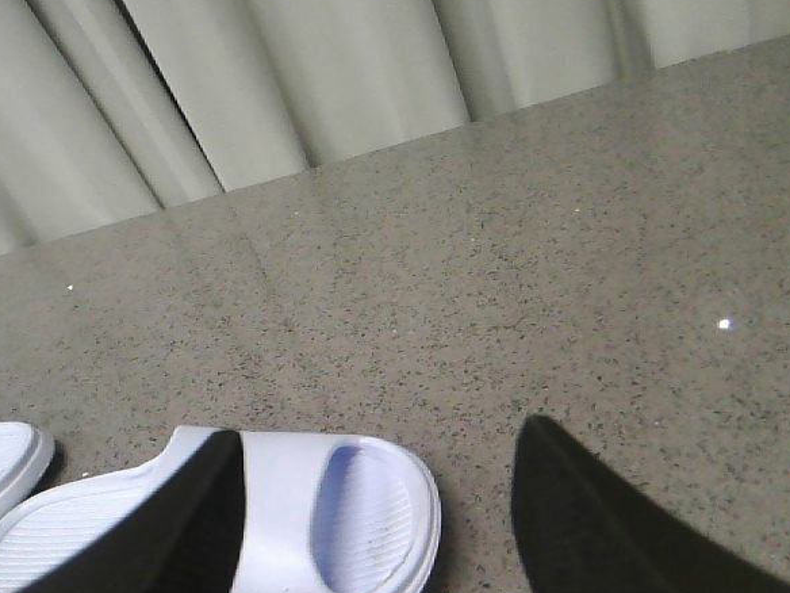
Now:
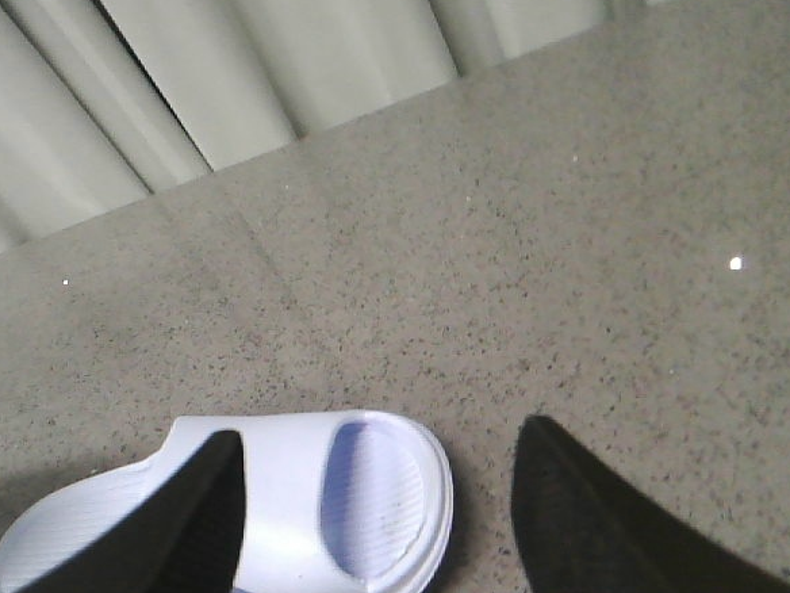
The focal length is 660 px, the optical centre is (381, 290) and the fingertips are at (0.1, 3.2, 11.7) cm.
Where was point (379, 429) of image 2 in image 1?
[372, 455]
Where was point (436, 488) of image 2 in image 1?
[425, 516]
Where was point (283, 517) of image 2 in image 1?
[276, 530]
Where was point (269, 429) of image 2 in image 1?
[266, 444]
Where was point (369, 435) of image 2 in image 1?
[362, 460]
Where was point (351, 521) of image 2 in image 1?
[339, 543]
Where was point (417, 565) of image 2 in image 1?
[401, 588]
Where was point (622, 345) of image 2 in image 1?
[612, 394]
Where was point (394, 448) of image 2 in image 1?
[386, 475]
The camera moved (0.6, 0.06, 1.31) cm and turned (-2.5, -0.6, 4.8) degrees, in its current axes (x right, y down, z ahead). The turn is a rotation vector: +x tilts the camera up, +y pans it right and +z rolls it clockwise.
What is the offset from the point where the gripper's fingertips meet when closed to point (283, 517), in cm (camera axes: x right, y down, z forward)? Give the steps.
In image 1: (276, 530)
Lens distortion: small
With the camera's turn undone = (276, 530) rotated by (2.5, 0.6, -4.8) degrees = (303, 505)
Shift in x = 303 − 283 = 20 px
Pixels from centre = 303 − 381 = -78 px
Depth = (focal length × move right − pixels from centre × move ahead) ÷ shift = (660 × 0.6 − (-78) × 1.31) ÷ 20 = (396 − (-102.18)) ÷ 20 = 498.18 ÷ 20 = 24.9 cm
Right of the camera = (x − centre x) × depth ÷ focal length = (283 − 381) × 24.9 ÷ 660 = -3.7 cm
Down from the camera = (y − centre y) × depth ÷ focal length = (517 − 290) × 24.9 ÷ 660 = 8.6 cm
From the fingertips = (right, down, depth) − fingertips = (-3.7, 8.6, 24.9) − (0.1, 3.2, 11.7) = (-3.8, 5.4, 13.2) cm
Would the fingertips close on that exact spot? no
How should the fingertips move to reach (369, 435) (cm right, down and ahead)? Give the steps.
In image 1: (362, 460)
Lens distortion: small
With the camera's turn undone = (362, 460) rotated by (2.5, 0.6, -4.8) degrees = (382, 430)
Shift in x = 382 − 369 = 13 px
Pixels from centre = 382 − 381 = 1 px
Depth = (focal length × move right − pixels from centre × move ahead) ÷ shift = (660 × 0.6 − 1 × 1.31) ÷ 13 = (396 − 1.31) ÷ 13 = 394.69 ÷ 13 = 30.4 cm
Right of the camera = (x − centre x) × depth ÷ focal length = (369 − 381) × 30.4 ÷ 660 = -0.6 cm
Down from the camera = (y − centre y) × depth ÷ focal length = (435 − 290) × 30.4 ÷ 660 = 6.7 cm
From the fingertips = (right, down, depth) − fingertips = (-0.6, 6.7, 30.4) − (0.1, 3.2, 11.7) = (-0.7, 3.5, 18.7) cm
Would the fingertips close on that exact spot? no
